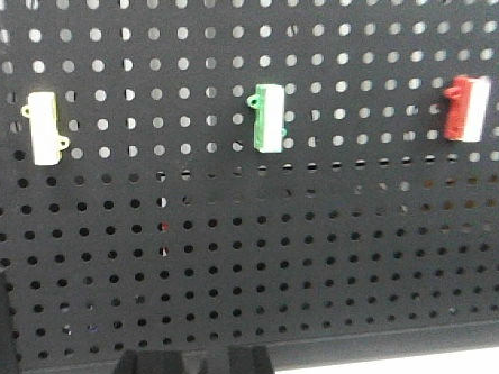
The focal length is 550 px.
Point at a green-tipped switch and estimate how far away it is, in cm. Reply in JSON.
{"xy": [266, 101], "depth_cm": 31.5}
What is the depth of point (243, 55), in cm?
32.3
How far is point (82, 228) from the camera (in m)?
0.341
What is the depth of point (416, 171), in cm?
36.1
